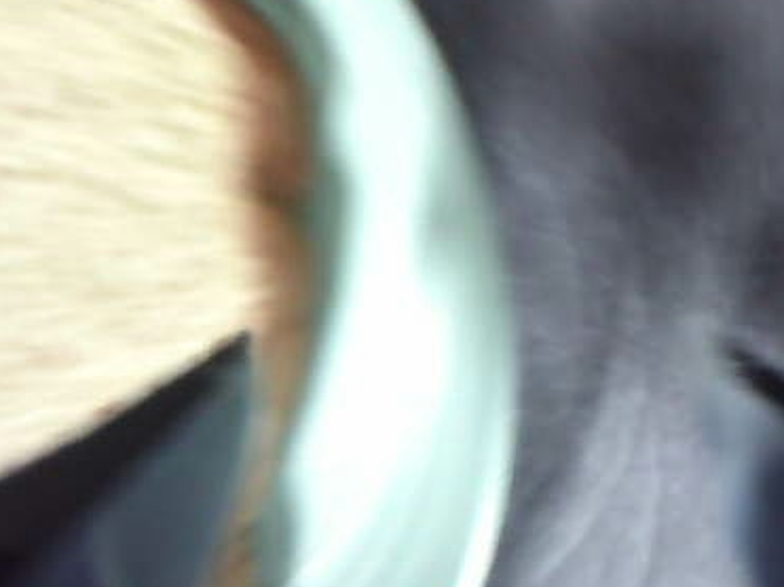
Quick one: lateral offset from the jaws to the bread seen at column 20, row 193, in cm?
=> Left 8.2 centimetres
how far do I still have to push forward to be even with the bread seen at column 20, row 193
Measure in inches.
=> 1.7 inches
